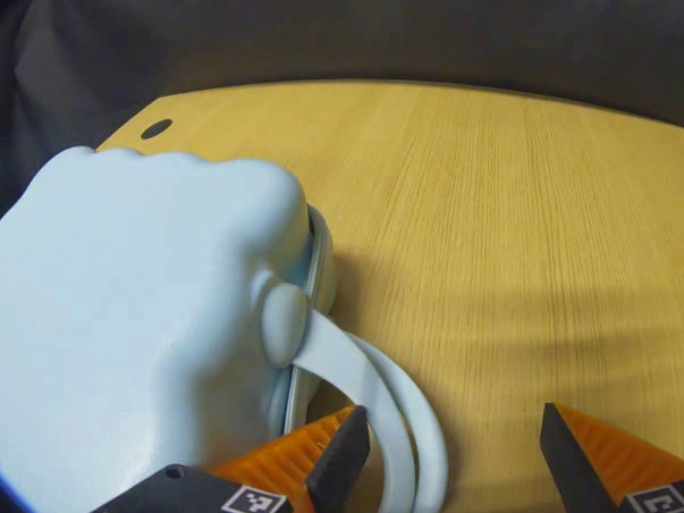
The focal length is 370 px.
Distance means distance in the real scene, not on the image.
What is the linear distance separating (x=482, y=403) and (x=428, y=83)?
41.2 centimetres

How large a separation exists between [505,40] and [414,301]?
320mm

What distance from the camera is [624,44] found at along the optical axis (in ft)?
0.78

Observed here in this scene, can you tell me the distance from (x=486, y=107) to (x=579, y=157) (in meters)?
0.13

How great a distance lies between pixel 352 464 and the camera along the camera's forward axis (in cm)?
11.5

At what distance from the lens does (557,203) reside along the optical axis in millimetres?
261

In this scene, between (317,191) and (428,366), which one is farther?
(317,191)

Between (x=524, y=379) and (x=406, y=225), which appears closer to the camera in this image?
(x=524, y=379)

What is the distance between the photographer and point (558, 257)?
9.07 inches

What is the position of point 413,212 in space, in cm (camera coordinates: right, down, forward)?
(5.5, -3.9, 28.0)

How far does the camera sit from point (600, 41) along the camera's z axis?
0.810ft

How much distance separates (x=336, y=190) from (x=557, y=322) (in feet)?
0.70

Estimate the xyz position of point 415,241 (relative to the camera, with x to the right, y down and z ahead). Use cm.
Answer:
(5.4, -1.3, 26.3)

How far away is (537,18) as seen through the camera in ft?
0.83

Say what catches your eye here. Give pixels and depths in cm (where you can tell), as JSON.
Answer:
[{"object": "black cloth wall", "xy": [455, 20], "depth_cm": 28.9}, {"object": "pale blue suitcase", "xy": [124, 326]}]

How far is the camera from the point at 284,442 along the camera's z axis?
0.12m

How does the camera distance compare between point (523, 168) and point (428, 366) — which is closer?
point (428, 366)

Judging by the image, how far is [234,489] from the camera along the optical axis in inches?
2.98
